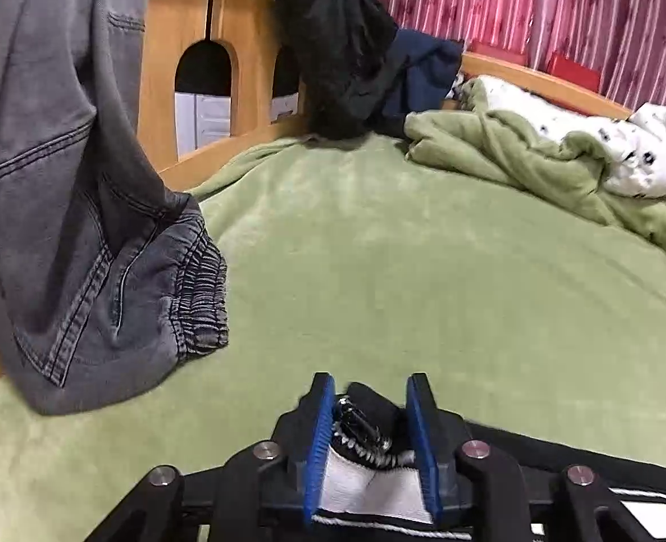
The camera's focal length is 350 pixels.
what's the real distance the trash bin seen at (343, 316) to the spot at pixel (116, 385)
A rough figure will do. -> The camera can't see the trash bin from here.
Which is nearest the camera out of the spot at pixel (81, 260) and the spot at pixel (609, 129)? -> Going with the spot at pixel (81, 260).
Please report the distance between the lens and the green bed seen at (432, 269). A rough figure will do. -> Somewhere near 36 centimeters.
